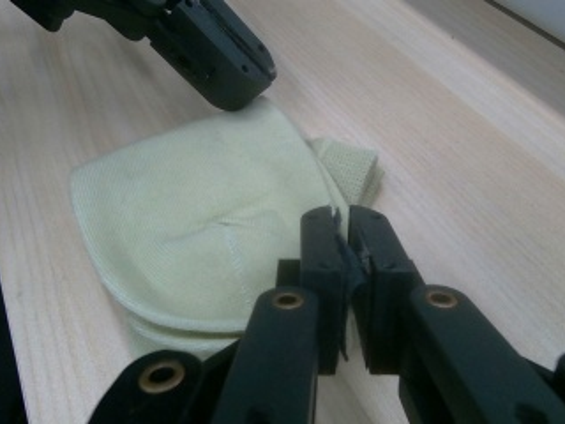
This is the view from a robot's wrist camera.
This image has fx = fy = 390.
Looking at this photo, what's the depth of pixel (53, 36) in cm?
21.9
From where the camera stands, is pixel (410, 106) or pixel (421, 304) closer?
pixel (421, 304)
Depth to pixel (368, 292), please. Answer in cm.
7.1
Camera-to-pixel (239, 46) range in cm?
14.2
